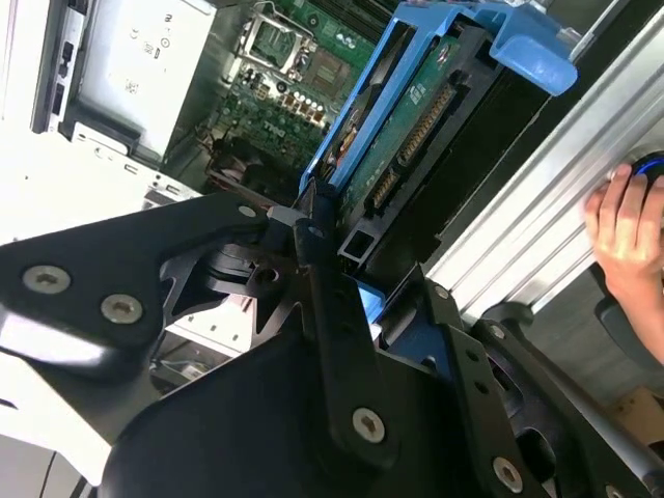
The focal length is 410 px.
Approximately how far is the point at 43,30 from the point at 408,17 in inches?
11.12

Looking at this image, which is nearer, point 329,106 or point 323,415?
point 323,415

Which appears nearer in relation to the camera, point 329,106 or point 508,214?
point 329,106

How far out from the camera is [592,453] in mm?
85

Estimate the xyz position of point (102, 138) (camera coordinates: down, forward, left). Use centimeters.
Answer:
(-8.9, 33.6, 18.7)

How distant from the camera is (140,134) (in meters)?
0.344

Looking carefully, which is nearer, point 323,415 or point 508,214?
point 323,415

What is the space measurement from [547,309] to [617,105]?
144.7cm

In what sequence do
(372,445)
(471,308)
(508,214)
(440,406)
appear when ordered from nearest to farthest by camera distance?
(372,445) → (440,406) → (508,214) → (471,308)

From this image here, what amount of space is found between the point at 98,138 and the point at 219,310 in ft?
1.255

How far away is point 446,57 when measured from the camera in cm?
11.0

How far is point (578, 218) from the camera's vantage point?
0.541m

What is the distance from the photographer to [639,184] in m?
0.461

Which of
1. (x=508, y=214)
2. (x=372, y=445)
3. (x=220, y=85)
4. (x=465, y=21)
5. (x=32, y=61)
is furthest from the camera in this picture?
(x=508, y=214)

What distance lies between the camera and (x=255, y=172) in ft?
1.318

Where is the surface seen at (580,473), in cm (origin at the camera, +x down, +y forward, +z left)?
(4.5, 8.1, -5.0)

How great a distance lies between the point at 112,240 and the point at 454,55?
9.3 cm

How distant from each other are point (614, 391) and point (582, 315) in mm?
571

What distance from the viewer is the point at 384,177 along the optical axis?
118 mm

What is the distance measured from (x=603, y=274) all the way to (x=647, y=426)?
172.0 cm

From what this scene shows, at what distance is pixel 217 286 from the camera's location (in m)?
0.105

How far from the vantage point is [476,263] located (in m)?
0.590

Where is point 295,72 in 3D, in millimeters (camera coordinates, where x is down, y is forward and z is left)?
(-188, 440, 37)
